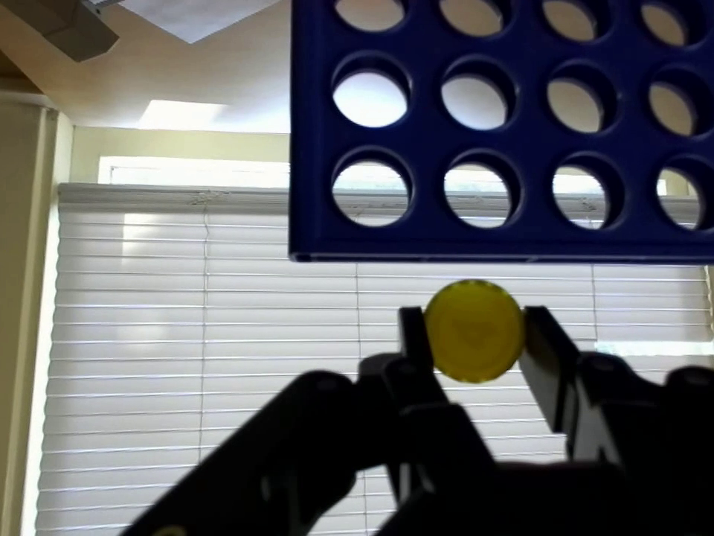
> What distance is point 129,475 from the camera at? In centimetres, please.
Its depth is about 66.1 centimetres.
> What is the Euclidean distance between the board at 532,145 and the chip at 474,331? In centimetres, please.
Roughly 6.2 centimetres in a straight line.
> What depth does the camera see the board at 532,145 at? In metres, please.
The camera is 0.169 metres from the board at 532,145.
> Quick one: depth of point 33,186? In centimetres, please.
67.8 centimetres or so.
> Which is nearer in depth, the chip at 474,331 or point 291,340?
The nearer one is the chip at 474,331.
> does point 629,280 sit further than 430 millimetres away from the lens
yes
